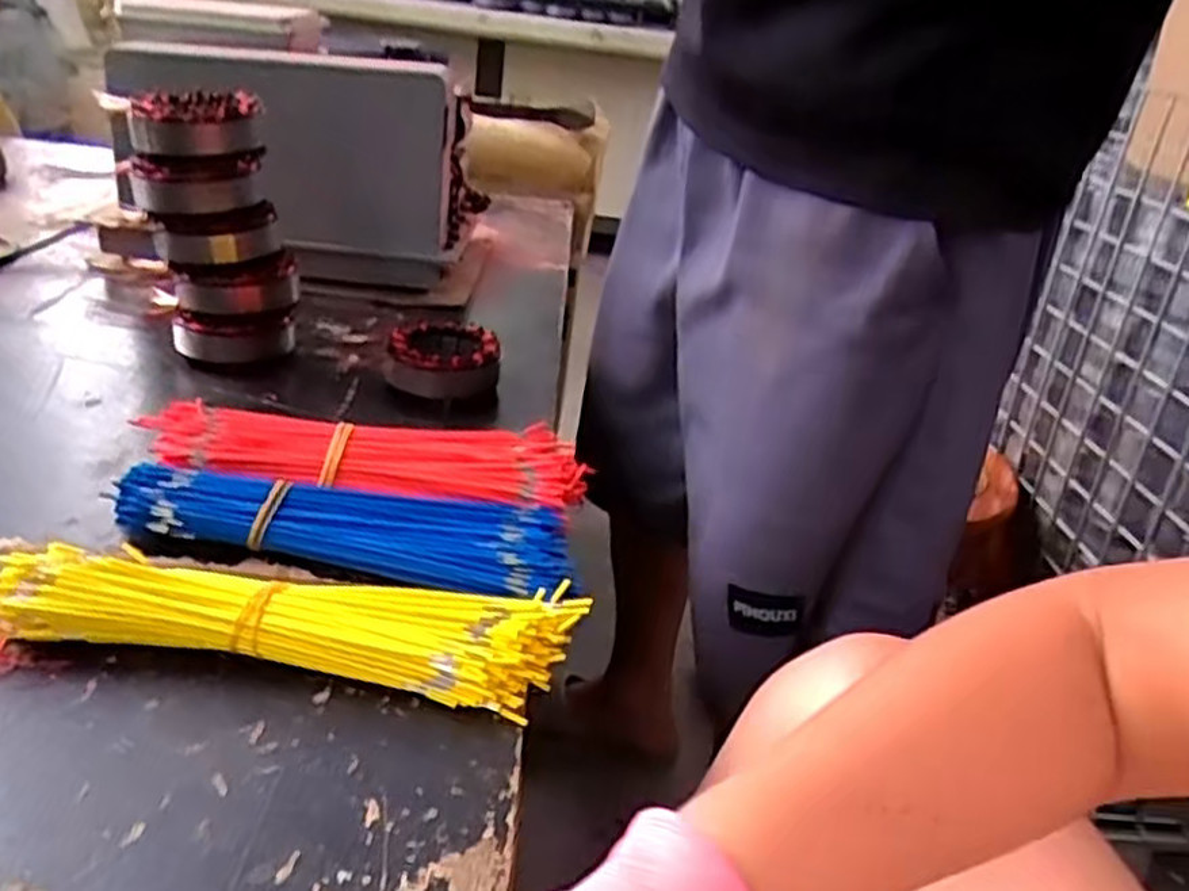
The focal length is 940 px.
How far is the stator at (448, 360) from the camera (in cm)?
72.9
